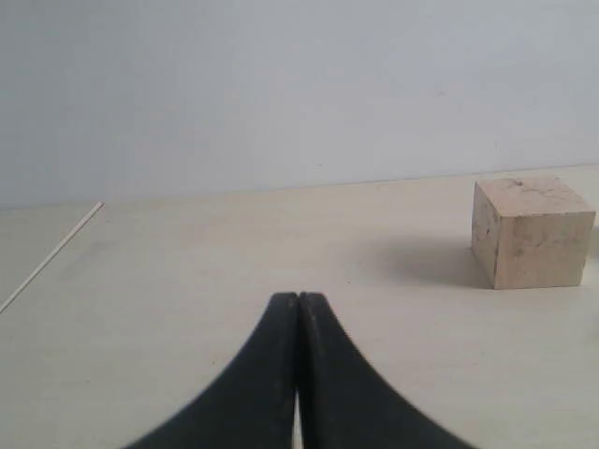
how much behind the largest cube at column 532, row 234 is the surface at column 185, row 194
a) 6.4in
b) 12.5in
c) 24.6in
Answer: b) 12.5in
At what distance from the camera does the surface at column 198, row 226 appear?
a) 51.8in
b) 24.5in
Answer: b) 24.5in
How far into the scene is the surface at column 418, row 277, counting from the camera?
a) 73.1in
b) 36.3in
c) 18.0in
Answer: c) 18.0in
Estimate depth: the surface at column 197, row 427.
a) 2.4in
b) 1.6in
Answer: a) 2.4in
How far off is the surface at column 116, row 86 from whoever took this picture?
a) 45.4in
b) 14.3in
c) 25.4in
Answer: c) 25.4in
